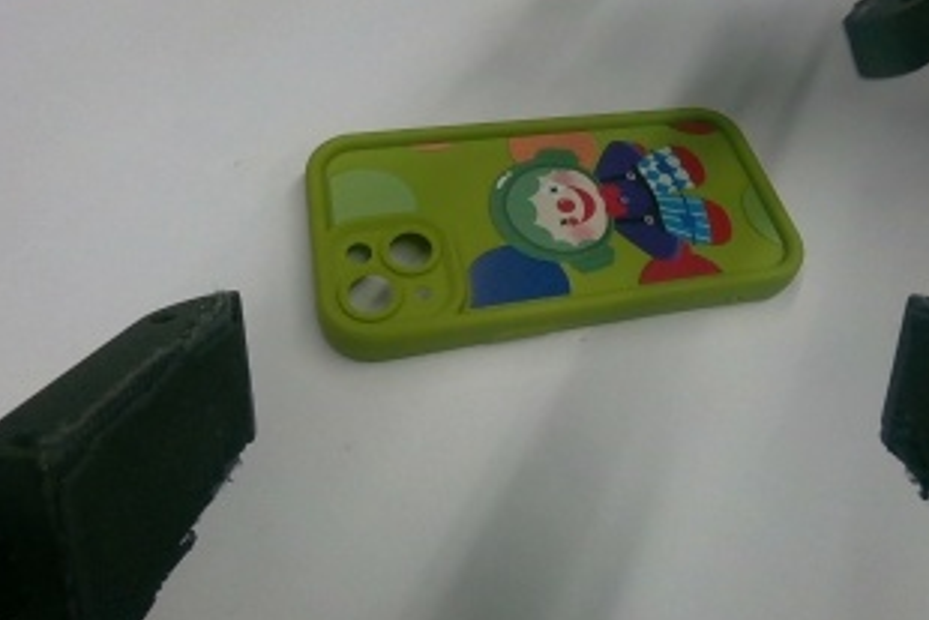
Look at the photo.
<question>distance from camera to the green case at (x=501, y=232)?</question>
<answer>19.6 cm.</answer>
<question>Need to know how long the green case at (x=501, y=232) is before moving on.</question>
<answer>15.0 cm.</answer>
